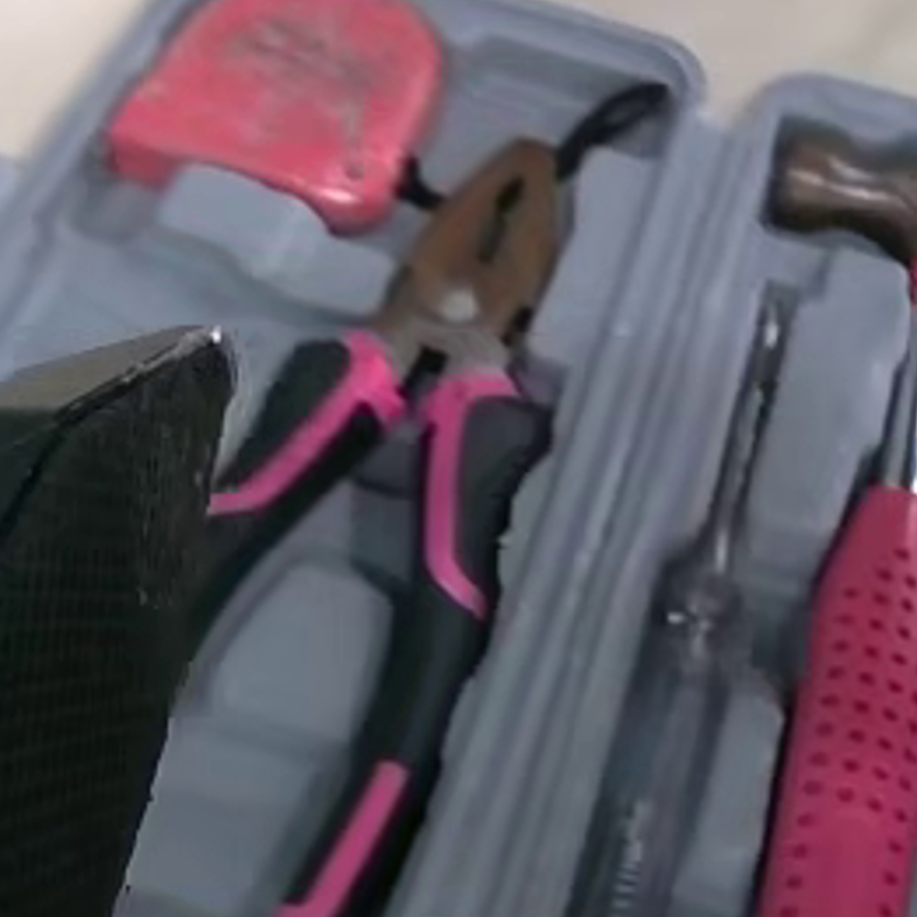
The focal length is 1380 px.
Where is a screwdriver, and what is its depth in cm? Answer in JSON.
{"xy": [694, 645], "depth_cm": 22.6}
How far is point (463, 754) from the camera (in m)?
0.21
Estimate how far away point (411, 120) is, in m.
0.28
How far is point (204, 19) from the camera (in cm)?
28.9
